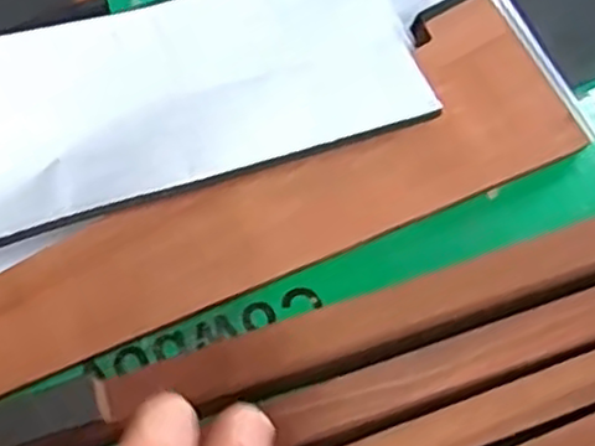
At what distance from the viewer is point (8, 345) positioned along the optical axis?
31.1 centimetres

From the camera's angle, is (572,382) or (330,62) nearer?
(572,382)

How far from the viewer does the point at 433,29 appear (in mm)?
367

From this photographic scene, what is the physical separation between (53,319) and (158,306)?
0.04 metres

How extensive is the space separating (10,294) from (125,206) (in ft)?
0.18

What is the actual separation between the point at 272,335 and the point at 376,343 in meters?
0.04

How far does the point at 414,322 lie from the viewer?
28.4cm

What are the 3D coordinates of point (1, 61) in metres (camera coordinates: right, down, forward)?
(-0.127, -0.070, 0.352)

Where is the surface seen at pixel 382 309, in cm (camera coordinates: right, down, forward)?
(2.8, 2.9, 28.6)

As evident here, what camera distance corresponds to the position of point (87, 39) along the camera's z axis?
1.186 ft

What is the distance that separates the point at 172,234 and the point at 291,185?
52 mm

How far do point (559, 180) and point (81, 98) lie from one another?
0.21 meters

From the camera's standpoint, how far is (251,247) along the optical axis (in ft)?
1.08

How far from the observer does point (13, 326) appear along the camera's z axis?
12.30 inches

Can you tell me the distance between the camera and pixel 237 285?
0.33 m

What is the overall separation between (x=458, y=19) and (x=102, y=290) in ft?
0.62

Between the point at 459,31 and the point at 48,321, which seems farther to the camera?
the point at 459,31

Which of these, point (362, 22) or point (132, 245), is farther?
point (362, 22)

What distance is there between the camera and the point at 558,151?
1.179 ft

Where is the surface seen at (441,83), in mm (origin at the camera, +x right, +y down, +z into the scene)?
(60, -58, 360)

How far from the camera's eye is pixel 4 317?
313mm

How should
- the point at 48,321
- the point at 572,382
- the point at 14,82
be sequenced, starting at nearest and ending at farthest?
the point at 572,382 < the point at 48,321 < the point at 14,82

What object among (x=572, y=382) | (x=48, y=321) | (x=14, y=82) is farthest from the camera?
(x=14, y=82)
